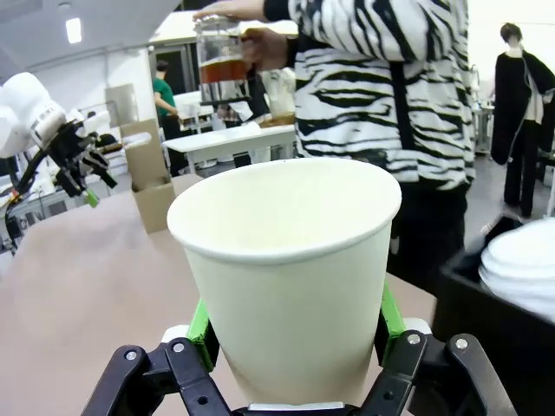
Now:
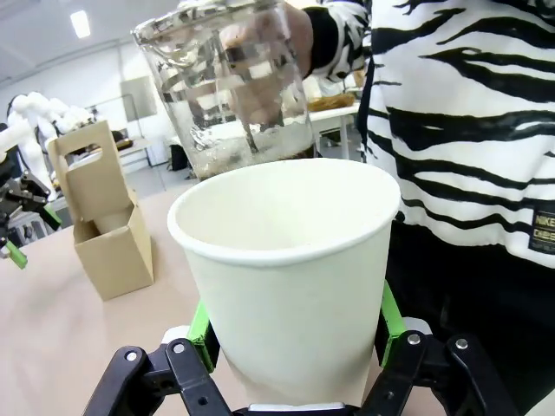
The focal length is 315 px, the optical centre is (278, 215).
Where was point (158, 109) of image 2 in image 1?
[140, 117]
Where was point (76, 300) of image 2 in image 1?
[124, 235]
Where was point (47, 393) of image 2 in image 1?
[117, 275]
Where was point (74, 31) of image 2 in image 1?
[66, 37]
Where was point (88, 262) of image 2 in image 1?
[142, 204]
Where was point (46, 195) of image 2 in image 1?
[106, 165]
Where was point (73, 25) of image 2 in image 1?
[66, 31]
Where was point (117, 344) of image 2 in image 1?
[164, 248]
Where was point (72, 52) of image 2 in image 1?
[61, 56]
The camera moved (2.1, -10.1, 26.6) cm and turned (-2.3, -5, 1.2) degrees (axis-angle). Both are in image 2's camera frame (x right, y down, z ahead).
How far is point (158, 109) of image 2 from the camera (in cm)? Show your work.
Match in image 1: (140, 117)
Lens distortion: too large to triangulate
Depth by eye ≈ 576.8 cm
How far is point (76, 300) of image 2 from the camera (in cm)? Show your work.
Match in image 1: (124, 235)
Lens distortion: too large to triangulate
Depth by eye ≈ 38.3 cm
